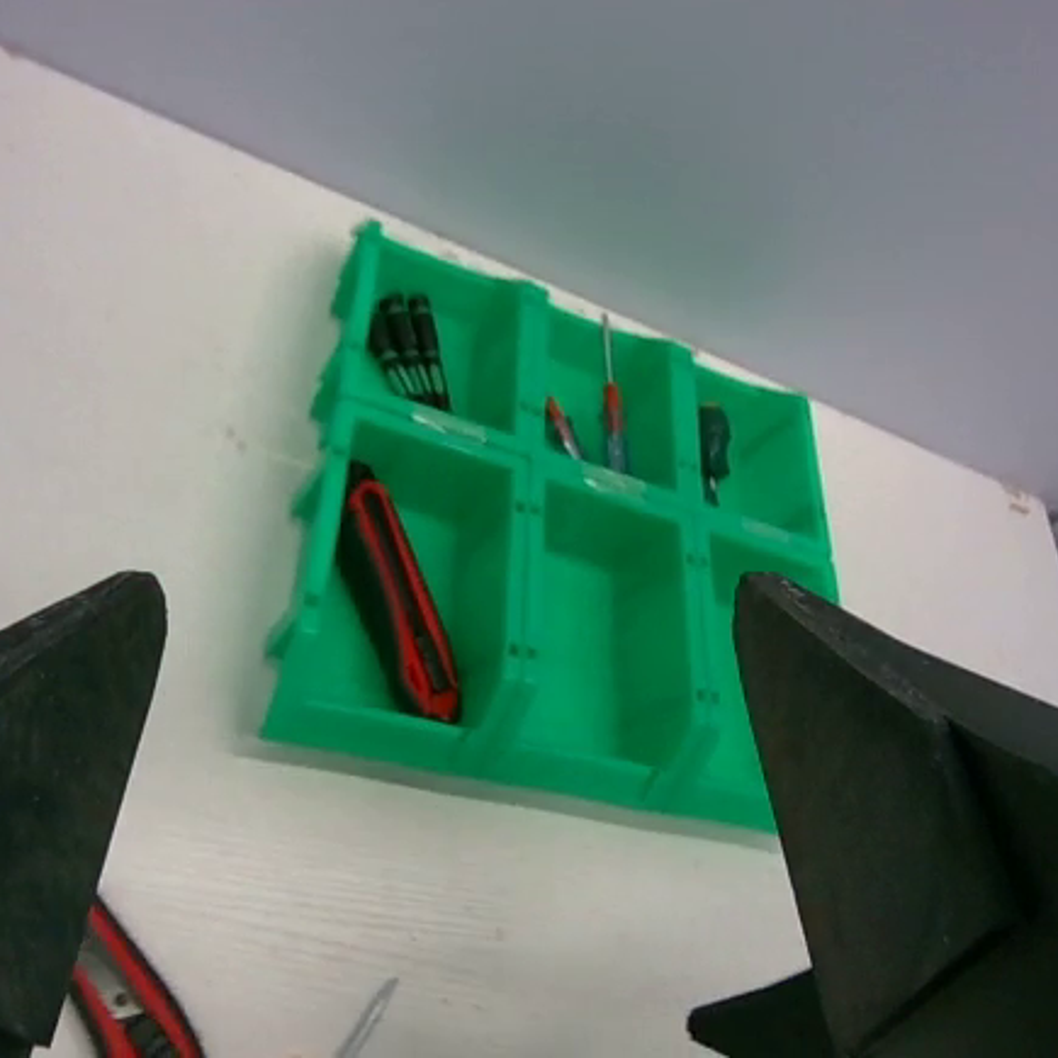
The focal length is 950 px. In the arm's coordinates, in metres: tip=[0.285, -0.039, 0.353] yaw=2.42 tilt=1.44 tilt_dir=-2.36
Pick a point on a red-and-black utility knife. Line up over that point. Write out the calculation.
Red-and-black utility knife: at (122, 998)
Going straight down, the gripper lands at: (115, 893)
Offset right in the picture ≈ 0.010 m
Offset up in the picture ≈ -0.043 m
Picture right, in the arm's axes = (cos(yaw), sin(yaw)) = (cos(2.42), sin(2.42)) = (-0.751, 0.661)
Picture up, in the arm's axes = (-sin(yaw), cos(yaw)) = (-0.661, -0.751)
Move = offset right · picture right + offset up · picture up = 0.010 · (-0.751, 0.661) + (-0.043) · (-0.661, -0.751) = (0.021, 0.039) m
Goal = tip + move = (0.285, -0.039) + (0.021, 0.039) = (0.306, 0.000) m
Length of the move = √(0.021² + 0.039²) = 0.044 m
Lined up to begin with (within 0.02 m)? 0.044 ≥ 0.02, so no
